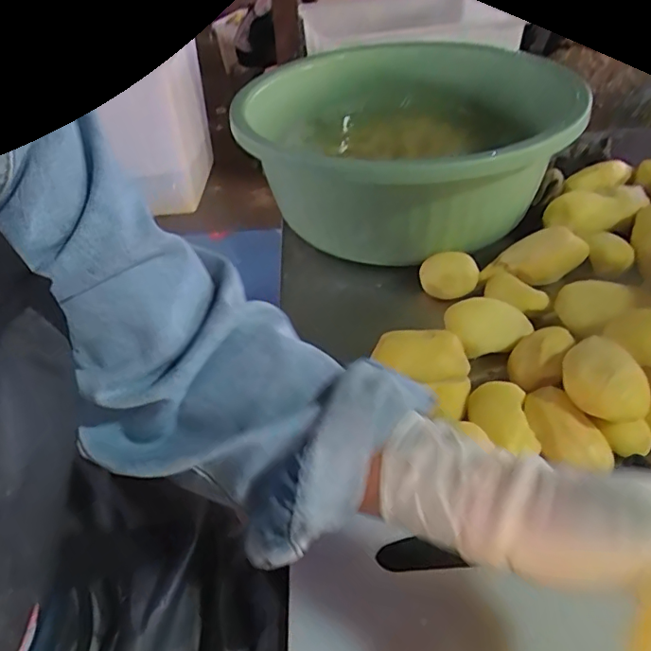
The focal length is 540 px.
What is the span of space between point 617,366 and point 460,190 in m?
0.245

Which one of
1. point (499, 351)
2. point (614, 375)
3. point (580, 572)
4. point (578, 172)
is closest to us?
point (580, 572)

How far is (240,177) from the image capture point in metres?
2.480

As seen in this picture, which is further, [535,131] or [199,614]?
[535,131]

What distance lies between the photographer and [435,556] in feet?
1.201

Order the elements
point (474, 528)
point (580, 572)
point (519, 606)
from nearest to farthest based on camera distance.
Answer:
point (580, 572), point (474, 528), point (519, 606)

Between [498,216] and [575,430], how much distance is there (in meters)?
0.308

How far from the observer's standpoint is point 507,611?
1.134 ft

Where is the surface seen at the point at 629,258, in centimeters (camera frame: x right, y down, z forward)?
(35.1, -7.7, 62.0)

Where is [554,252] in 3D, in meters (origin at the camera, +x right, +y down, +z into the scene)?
(0.270, -0.087, 0.636)

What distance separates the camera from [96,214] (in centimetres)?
24.8

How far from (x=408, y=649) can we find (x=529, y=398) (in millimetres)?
217

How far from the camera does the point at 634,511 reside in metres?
0.224

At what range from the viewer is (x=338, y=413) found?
0.280 meters

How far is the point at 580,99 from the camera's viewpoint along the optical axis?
59.5 cm

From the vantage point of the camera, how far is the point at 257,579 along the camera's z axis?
14.97 inches

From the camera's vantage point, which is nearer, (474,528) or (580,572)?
(580,572)

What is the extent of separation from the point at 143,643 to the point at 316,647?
11.1cm

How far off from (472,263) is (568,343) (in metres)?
0.152

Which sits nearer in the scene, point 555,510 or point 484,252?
point 555,510

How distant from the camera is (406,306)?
2.016 ft

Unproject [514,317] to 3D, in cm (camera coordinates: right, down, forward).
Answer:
(19.0, -0.8, 54.3)

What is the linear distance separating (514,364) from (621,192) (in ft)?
1.056
